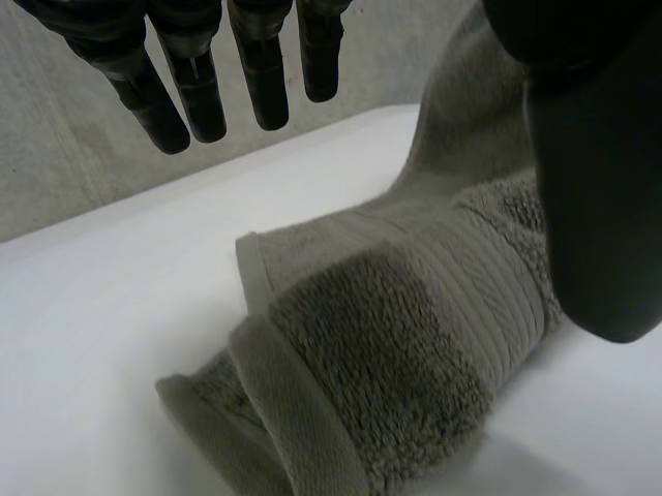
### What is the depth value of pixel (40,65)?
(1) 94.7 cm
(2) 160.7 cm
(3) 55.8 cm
3

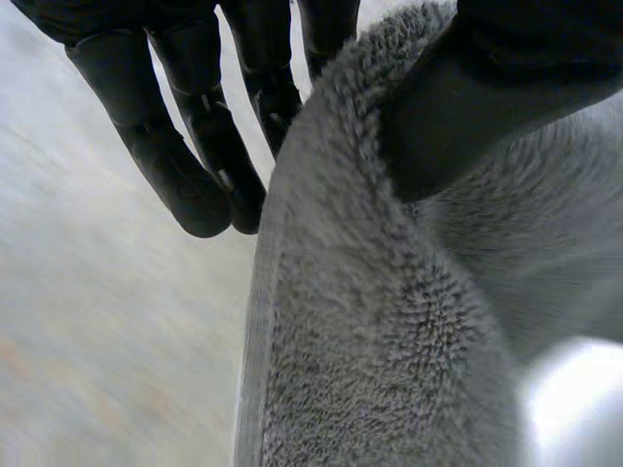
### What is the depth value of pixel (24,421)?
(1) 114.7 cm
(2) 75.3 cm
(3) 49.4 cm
3

